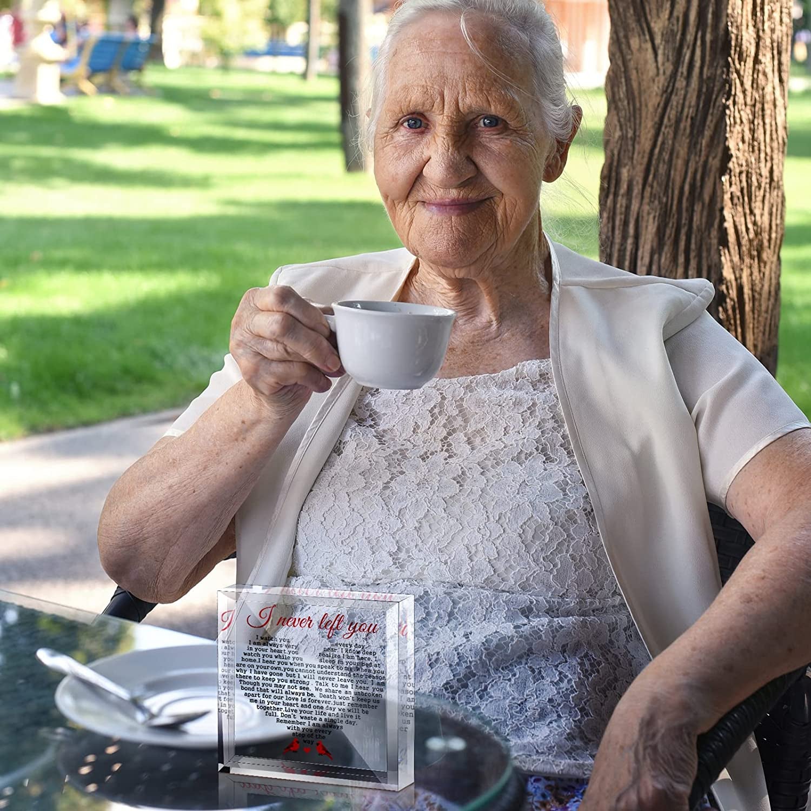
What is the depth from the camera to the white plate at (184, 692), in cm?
146.0
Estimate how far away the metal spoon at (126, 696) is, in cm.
147.0
